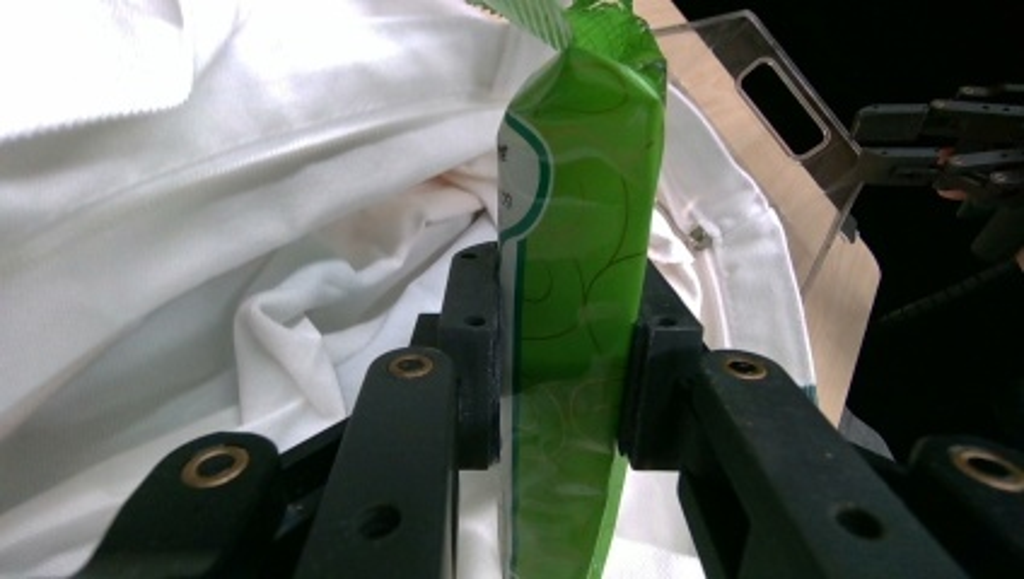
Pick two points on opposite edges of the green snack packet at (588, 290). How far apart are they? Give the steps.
Real span: about 2.1 cm
Endpoints: (504, 287), (639, 293)
Span in pixels = sqrt((639 - 504)^2 + (293 - 287)^2) = 135 px
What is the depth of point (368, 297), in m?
0.194
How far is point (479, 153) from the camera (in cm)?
20.2
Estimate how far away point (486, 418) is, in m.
0.085
